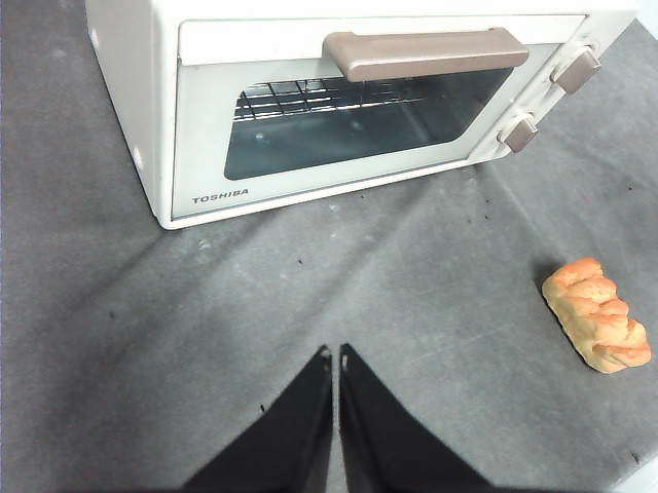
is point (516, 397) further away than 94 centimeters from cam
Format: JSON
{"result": false}
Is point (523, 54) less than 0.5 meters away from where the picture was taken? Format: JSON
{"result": true}
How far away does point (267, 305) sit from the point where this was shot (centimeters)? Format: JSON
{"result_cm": 36.3}
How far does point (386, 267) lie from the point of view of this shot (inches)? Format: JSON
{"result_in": 16.4}
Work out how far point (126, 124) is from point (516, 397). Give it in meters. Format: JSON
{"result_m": 0.376}
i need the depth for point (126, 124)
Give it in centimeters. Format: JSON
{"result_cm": 34.3}
